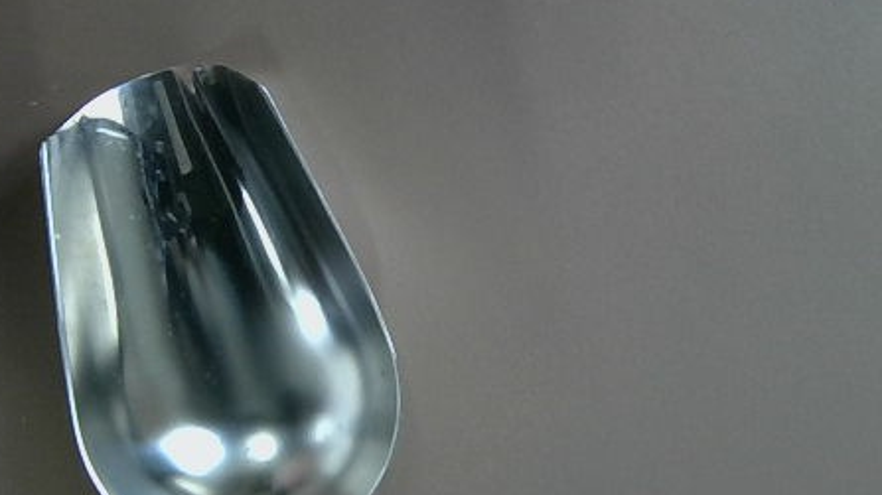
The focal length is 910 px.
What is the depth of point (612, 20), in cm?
28.0
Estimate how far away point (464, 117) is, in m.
0.287
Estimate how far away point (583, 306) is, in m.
0.302
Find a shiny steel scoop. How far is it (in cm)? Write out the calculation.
Pixel: (229, 352)
Edges: (75, 429), (396, 378)
Span in the image = √((396 - 75)² + (429 - 378)²) = 325 px
True span ≈ 9.7 cm
Depth = focal length · true span / span in the image = 910 · 9.7 / 325 = 27.2 cm
